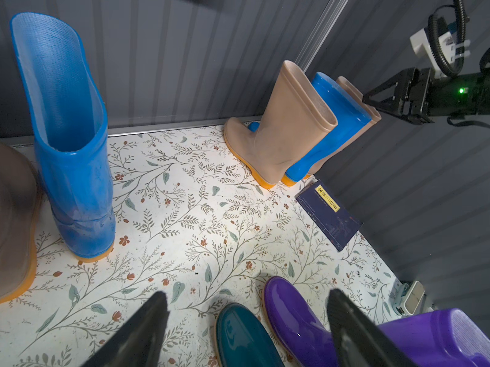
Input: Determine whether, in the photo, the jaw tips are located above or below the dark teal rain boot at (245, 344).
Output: Above.
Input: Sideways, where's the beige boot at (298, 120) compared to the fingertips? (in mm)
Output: 112mm right.
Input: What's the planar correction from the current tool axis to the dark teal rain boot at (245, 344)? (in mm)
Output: 1mm left, then 256mm down.
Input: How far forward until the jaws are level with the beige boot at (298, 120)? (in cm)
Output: Approximately 38.4cm.
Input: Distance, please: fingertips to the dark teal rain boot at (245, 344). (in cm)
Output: Approximately 27.9cm.
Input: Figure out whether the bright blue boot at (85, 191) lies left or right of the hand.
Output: Left.
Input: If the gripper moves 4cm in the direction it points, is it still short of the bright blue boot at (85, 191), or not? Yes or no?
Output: Yes.
